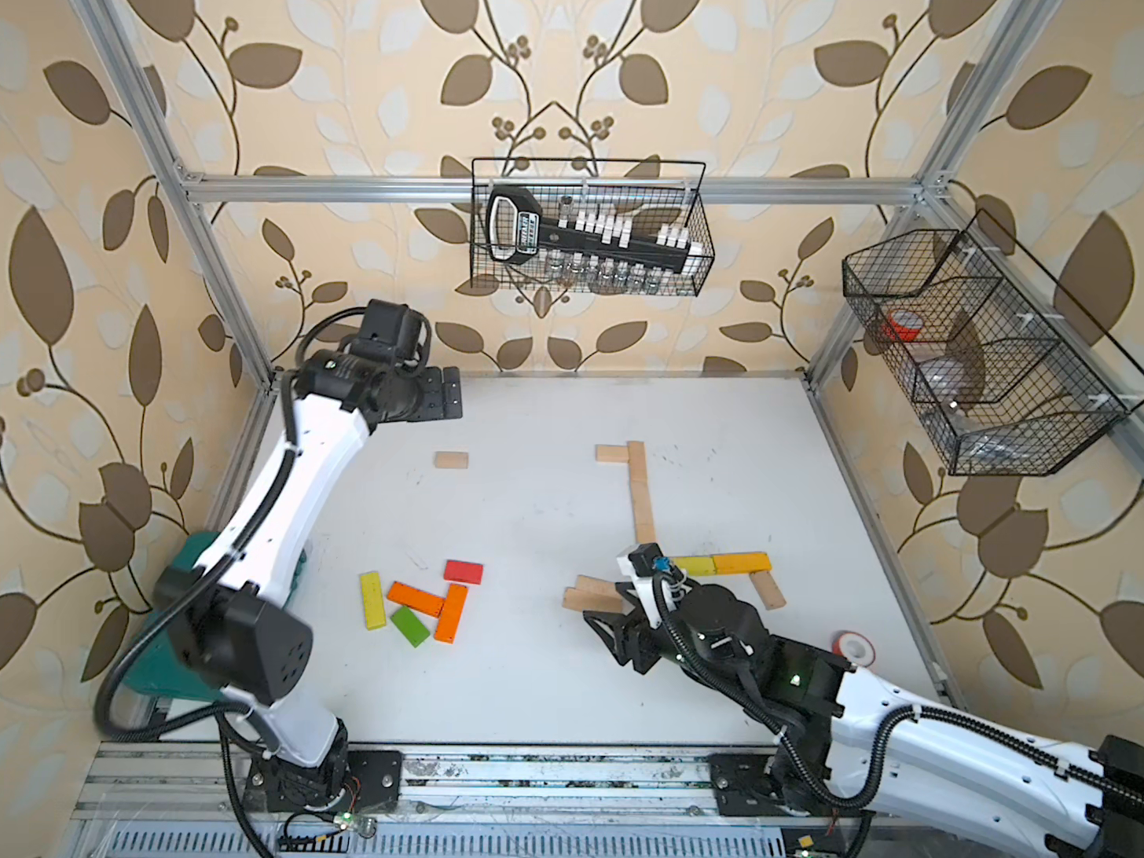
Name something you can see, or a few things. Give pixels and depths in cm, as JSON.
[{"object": "wood small block lowest", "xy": [765, 584], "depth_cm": 92.5}, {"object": "amber yellow block", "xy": [731, 562], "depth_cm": 93.7}, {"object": "wood long block tilted", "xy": [638, 471], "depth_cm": 107.2}, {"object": "wood small block", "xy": [606, 454], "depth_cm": 108.9}, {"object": "black socket tool set", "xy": [517, 229], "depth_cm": 87.4}, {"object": "back wire basket", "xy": [680, 204], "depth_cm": 93.4}]
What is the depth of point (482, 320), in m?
1.154
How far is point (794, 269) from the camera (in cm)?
106.7
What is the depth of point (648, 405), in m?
1.211
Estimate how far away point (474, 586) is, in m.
0.929
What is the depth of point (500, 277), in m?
1.106
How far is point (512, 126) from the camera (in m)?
0.875
